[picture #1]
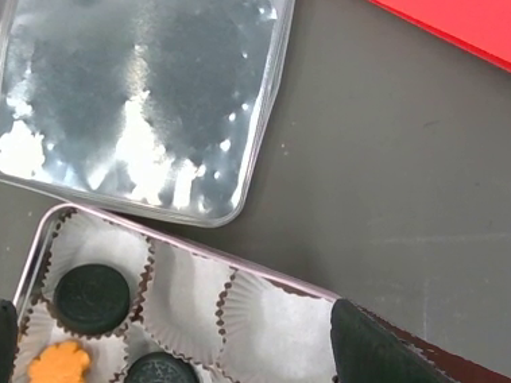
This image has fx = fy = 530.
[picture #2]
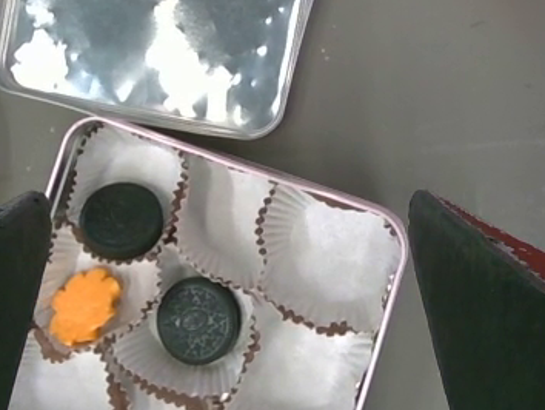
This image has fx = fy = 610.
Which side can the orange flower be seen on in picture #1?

left

